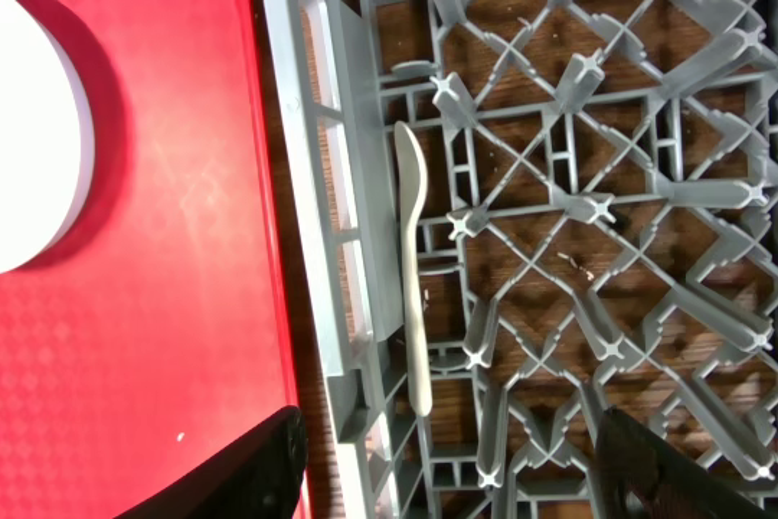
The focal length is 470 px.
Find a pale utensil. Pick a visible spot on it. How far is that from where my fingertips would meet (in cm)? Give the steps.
Where the fingertips would meet: pixel (449, 431), depth: about 9.5 cm
Pale utensil: pixel (412, 260), depth: about 25.5 cm
Ahead = object depth - fingertip depth = 25.5 - 9.5 = 16.0 cm
Right of the fingertips: about -2.0 cm
Down from the fingertips: about -3.5 cm
Distance = sqrt(ahead^2 + right^2 + down^2) = sqrt(16.0^2 + (-2.0)^2 + (-3.5)^2) = 16.5 cm
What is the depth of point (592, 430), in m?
0.233
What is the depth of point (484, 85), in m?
0.255
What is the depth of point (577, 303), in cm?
24.9
